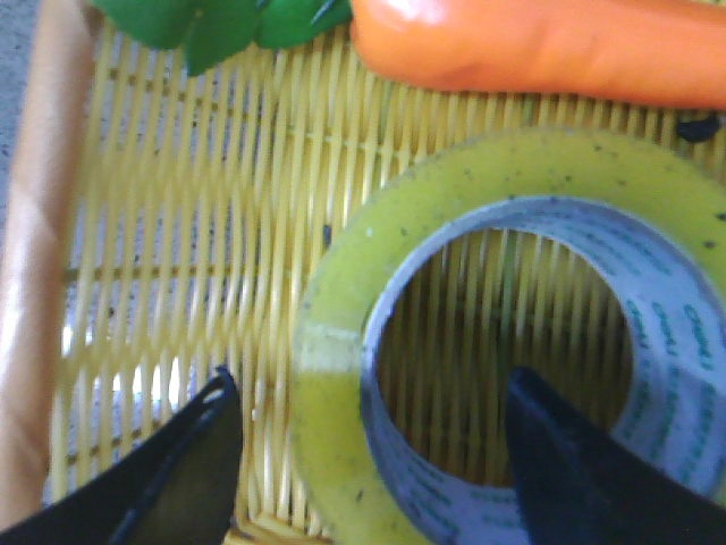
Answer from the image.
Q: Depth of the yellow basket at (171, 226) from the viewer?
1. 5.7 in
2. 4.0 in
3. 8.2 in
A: 1. 5.7 in
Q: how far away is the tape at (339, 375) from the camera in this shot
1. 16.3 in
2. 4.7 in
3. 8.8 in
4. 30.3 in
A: 2. 4.7 in
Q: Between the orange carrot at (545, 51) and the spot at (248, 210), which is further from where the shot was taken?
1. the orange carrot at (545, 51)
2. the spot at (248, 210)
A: 2. the spot at (248, 210)
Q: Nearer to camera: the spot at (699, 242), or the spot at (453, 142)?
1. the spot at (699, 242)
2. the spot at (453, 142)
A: 1. the spot at (699, 242)
